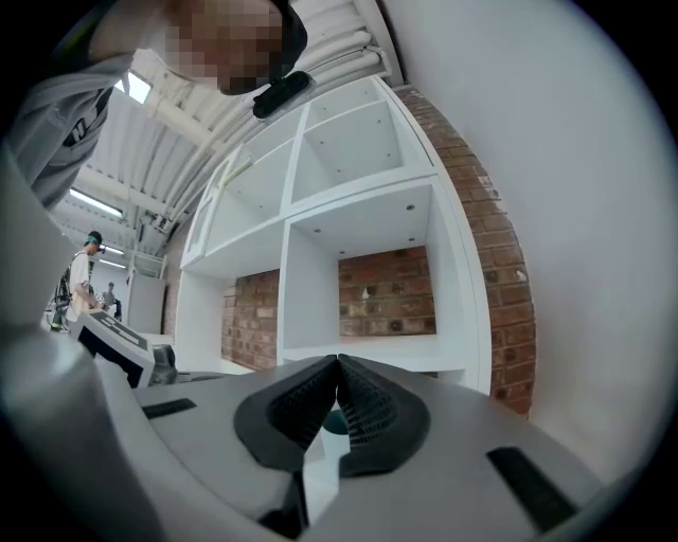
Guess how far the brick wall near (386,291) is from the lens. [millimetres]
535 mm
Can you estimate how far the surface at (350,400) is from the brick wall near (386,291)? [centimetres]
47.6 cm
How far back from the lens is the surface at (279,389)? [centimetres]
6.1 cm
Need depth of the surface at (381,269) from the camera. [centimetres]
55.7 cm
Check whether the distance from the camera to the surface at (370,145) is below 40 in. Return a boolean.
True
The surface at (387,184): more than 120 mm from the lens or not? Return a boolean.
True
